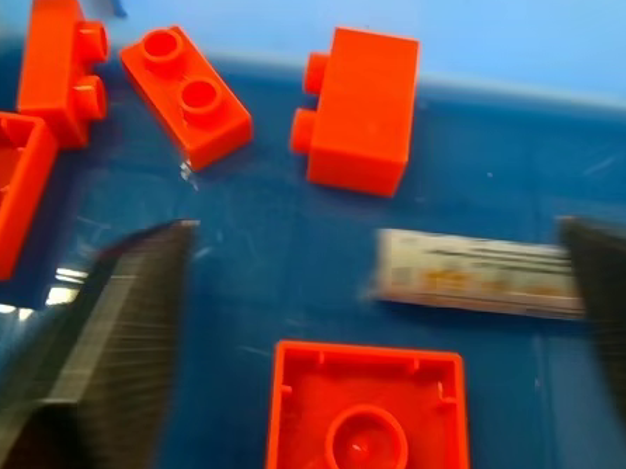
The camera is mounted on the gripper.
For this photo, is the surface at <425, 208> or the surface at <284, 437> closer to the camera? It looks like the surface at <284, 437> is nearer.
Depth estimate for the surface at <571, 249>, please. 0.10 metres.
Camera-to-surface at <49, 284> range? Roughly 0.11 metres from the viewpoint.
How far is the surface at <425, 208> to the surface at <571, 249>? Roughly 0.04 metres in a straight line.
